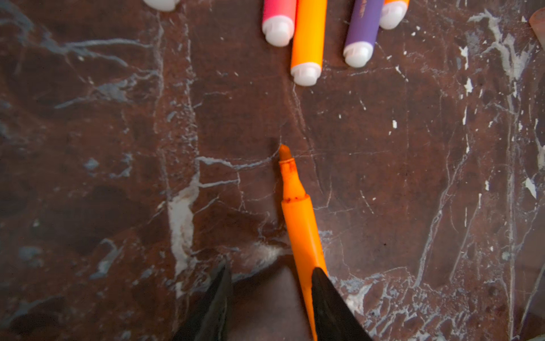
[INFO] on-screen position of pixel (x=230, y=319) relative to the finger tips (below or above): below
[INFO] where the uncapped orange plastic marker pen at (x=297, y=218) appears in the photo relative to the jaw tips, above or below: above
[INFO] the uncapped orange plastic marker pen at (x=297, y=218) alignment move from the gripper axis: right 1.4 centimeters, up 2.6 centimeters
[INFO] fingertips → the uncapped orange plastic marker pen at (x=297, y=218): 3.2 centimeters
